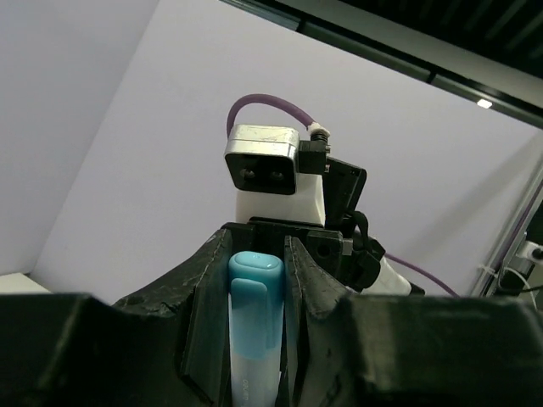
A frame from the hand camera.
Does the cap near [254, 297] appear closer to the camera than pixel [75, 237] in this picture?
Yes.
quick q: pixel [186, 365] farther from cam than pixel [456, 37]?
No.
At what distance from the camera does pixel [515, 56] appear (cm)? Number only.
231.2
